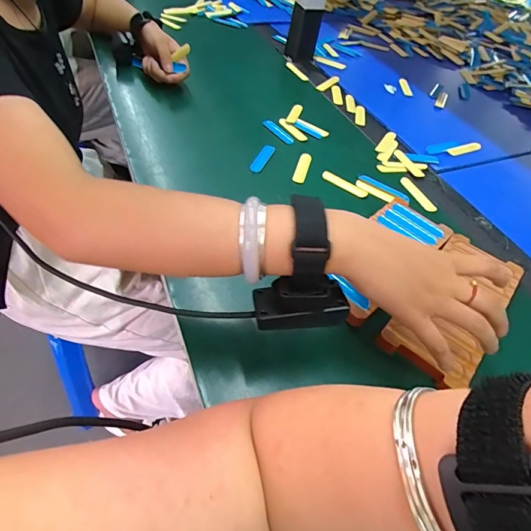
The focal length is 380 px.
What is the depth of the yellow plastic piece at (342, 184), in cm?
47.5
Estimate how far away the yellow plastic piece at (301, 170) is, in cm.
49.4
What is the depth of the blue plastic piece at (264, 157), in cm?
49.9
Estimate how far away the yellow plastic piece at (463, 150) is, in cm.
54.7
